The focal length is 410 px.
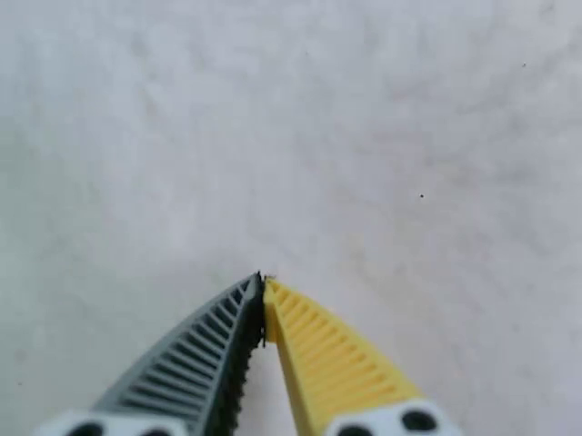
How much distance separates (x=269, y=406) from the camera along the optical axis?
133 mm

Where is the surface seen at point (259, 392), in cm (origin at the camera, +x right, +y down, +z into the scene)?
(-1.1, 5.6, 13.4)

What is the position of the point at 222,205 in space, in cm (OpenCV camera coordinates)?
(-2.5, -0.5, 14.6)

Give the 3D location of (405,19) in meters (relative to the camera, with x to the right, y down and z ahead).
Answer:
(0.042, -0.075, 0.154)

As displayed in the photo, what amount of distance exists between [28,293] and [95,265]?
0.025 m

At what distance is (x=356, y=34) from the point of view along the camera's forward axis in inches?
6.08

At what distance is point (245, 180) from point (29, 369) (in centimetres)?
9.7

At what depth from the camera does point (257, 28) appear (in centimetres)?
15.7

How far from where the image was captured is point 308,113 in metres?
0.150

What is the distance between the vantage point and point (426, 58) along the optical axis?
15.1 cm

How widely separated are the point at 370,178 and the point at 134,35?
106 mm

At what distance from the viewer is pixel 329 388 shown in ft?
0.288

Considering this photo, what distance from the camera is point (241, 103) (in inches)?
5.99

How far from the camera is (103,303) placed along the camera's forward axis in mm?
141

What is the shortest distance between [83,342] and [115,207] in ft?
0.155

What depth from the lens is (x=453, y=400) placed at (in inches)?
5.13

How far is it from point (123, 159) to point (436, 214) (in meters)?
0.113

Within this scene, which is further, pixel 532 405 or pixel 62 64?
pixel 62 64

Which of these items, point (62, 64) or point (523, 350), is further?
point (62, 64)

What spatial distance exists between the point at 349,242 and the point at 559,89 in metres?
0.093
